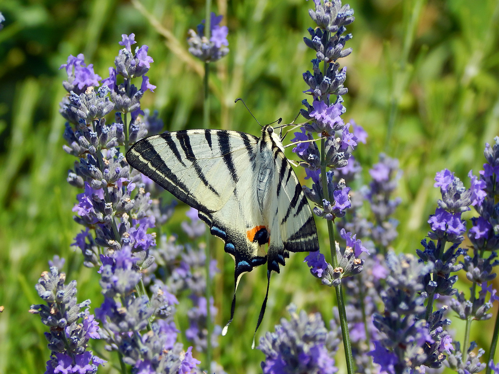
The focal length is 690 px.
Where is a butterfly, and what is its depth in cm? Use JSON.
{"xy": [234, 193], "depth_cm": 21.6}
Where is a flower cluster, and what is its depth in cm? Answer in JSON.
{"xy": [376, 205], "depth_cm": 23.0}
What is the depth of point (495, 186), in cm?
16.6
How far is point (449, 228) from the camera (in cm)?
16.1
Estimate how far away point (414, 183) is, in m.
0.28
